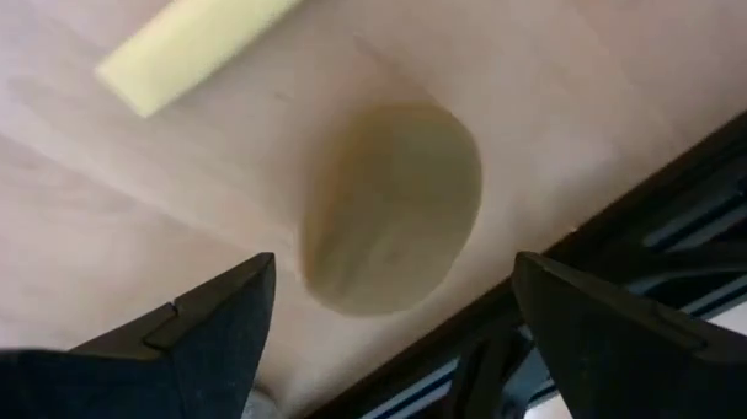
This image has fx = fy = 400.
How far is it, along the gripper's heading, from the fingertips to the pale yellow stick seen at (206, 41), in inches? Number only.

0.7

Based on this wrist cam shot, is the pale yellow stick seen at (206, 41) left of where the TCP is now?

Yep.

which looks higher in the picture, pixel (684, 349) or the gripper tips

The gripper tips.

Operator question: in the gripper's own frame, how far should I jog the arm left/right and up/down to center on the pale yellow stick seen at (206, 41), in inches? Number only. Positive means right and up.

[-2.0, 2.3]

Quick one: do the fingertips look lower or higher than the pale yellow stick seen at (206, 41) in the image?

Lower.

